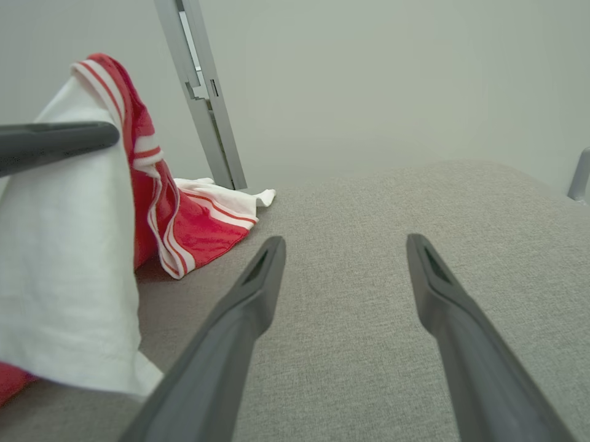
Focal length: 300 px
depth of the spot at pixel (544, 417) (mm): 47
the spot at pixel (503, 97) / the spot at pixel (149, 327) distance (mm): 862
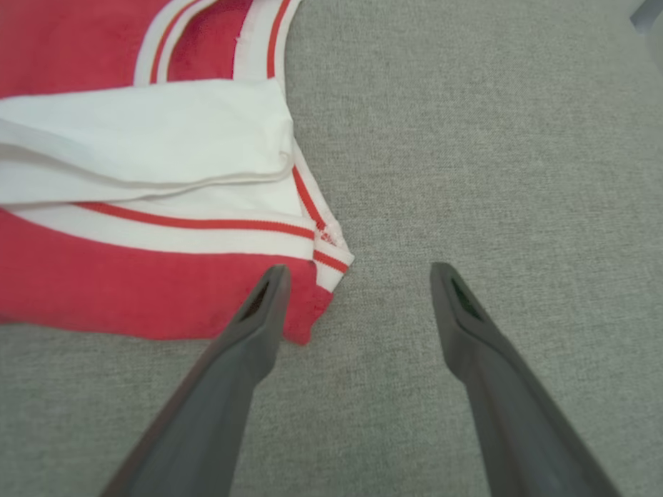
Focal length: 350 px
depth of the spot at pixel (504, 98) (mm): 180
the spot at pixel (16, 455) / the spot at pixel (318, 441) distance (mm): 98
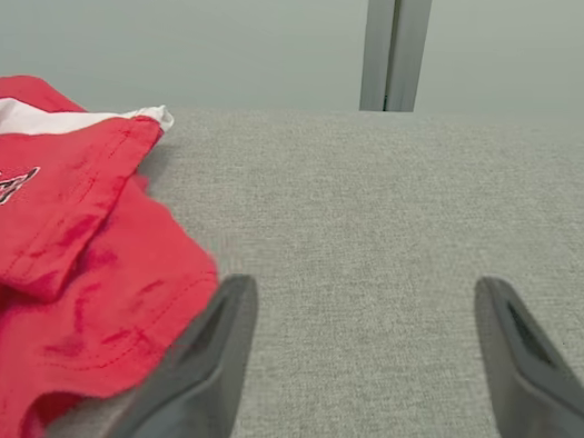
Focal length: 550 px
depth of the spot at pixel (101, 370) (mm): 187
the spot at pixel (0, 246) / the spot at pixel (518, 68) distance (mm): 686
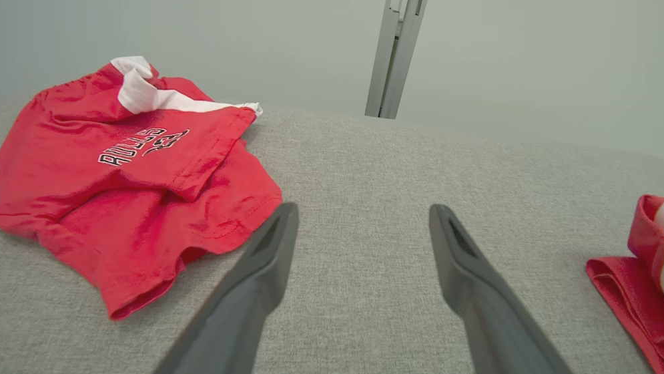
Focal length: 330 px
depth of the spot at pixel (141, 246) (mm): 202
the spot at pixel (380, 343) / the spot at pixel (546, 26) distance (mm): 767
